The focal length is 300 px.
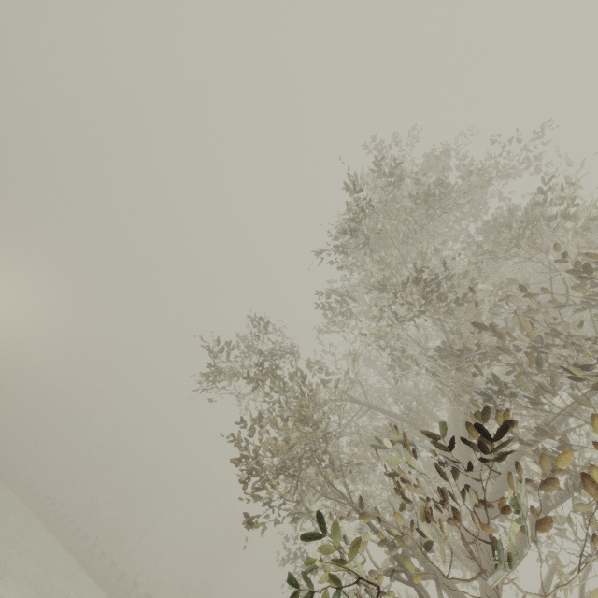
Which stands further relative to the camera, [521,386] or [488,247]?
[488,247]

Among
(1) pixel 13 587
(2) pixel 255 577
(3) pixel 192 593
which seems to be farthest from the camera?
(2) pixel 255 577

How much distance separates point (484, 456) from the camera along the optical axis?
22.8 ft

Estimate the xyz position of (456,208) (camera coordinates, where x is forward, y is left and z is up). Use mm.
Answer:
(8422, -4435, 2540)

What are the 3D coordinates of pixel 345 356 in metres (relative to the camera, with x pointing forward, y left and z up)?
(9.34, -1.45, -1.80)

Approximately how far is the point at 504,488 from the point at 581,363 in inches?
177

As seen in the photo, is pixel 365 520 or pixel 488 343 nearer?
pixel 365 520

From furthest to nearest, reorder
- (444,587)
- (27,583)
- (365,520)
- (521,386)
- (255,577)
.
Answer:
(255,577), (27,583), (444,587), (521,386), (365,520)

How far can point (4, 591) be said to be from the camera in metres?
12.6

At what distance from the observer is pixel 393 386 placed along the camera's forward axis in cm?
1012

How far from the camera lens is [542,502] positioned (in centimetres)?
501

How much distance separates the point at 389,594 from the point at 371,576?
0.21 m

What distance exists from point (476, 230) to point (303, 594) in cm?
1209

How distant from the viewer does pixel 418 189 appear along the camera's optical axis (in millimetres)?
7684

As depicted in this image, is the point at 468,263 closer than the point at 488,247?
Yes

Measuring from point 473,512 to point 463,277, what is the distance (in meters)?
5.51

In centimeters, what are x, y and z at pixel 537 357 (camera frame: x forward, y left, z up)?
(364, -290, -71)

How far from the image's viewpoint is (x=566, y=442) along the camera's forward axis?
4031 mm
